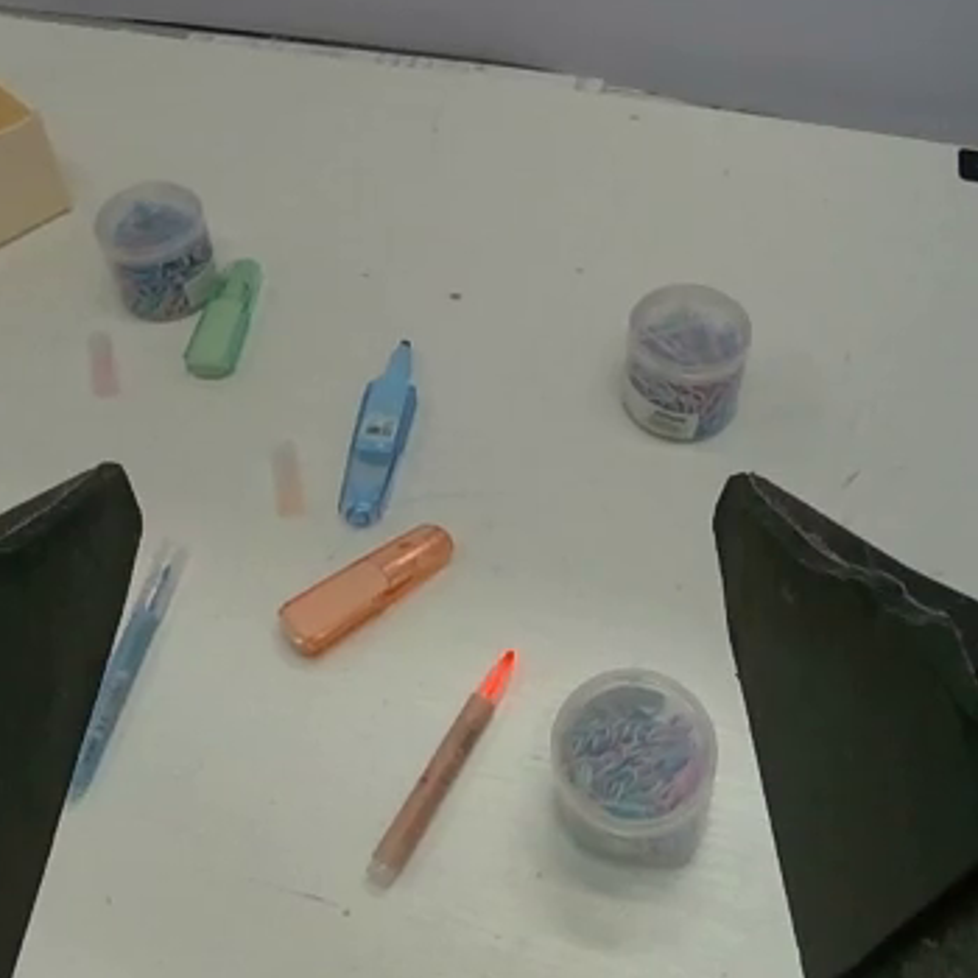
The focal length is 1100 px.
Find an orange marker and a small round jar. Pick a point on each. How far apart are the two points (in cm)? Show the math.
Orange marker: pixel (423, 803), depth: about 42.3 cm
Small round jar: pixel (632, 747), depth: about 39.0 cm
Offset in the image plane: about 8.3 cm
Depth offset = 42.3 - 39.0 = 3.3 cm
Total distance = sqrt(offset in the image plane^2 + depth offset^2) = sqrt(8.3^2 + 3.3^2) = 8.9 cm
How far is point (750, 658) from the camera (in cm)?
13.5
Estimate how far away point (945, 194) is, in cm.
66.7
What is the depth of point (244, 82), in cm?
77.7
